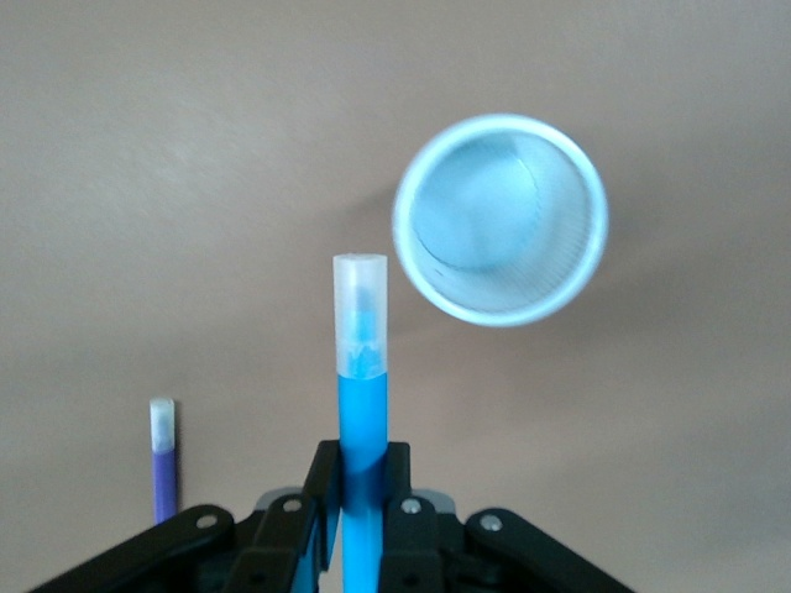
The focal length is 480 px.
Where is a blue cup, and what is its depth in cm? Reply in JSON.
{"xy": [501, 206], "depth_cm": 29.6}
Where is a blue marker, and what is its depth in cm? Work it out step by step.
Position in the image: (361, 274)
Endpoints: (340, 423), (386, 423)
Apparent size = 386 - 340 = 46 px
Real size ~ 1.4 cm
Depth = focal length * real size / apparent size = 480 * 1.4 / 46 = 14.6 cm
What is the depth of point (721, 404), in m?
0.334
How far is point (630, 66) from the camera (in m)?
0.279
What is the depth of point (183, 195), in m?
0.304
